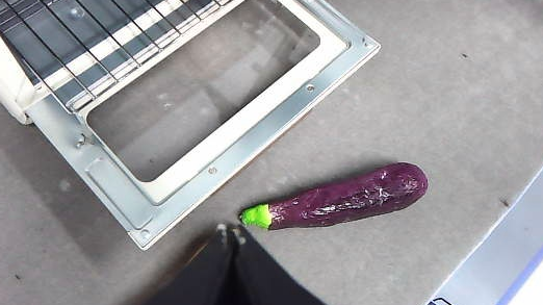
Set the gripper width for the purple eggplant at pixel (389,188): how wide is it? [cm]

3.3

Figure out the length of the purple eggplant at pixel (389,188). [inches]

5.9

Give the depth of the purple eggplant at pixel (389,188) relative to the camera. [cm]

40.1

